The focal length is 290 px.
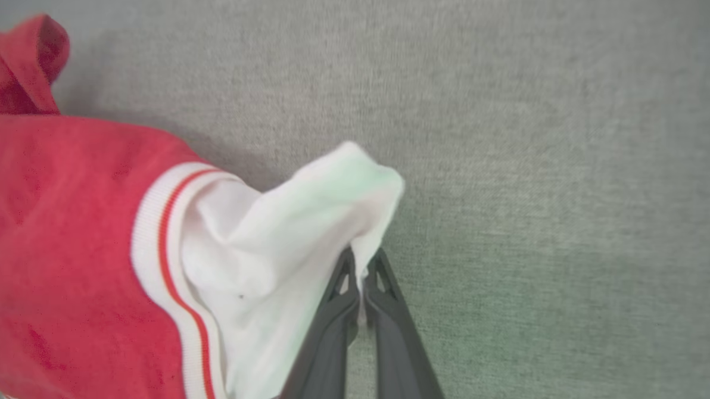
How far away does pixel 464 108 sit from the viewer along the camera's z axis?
12.5cm

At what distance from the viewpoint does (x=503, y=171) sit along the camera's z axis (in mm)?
119

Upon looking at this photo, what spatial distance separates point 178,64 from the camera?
0.529 feet

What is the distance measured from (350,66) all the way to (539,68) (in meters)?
0.081

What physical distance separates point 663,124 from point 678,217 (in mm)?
36

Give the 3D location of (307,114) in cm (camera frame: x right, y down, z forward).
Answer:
(-2.3, -4.1, 14.1)

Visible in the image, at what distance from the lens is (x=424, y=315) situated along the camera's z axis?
12.4 centimetres

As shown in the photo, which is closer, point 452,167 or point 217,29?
point 452,167

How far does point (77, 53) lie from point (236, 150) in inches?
5.81

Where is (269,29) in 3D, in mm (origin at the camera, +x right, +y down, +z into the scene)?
(-44, -88, 151)

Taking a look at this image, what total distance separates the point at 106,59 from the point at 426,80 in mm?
194

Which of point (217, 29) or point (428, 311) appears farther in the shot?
point (217, 29)

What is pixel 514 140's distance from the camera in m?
0.120

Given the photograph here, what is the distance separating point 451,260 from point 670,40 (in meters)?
0.127

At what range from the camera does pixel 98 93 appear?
0.574 feet

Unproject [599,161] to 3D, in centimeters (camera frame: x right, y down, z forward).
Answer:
(9.5, -1.5, 11.2)

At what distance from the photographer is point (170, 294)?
10.1cm

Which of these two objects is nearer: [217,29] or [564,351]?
[564,351]

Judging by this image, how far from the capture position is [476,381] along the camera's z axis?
11.9 centimetres

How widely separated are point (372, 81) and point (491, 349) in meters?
0.126

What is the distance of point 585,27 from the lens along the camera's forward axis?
0.391 feet
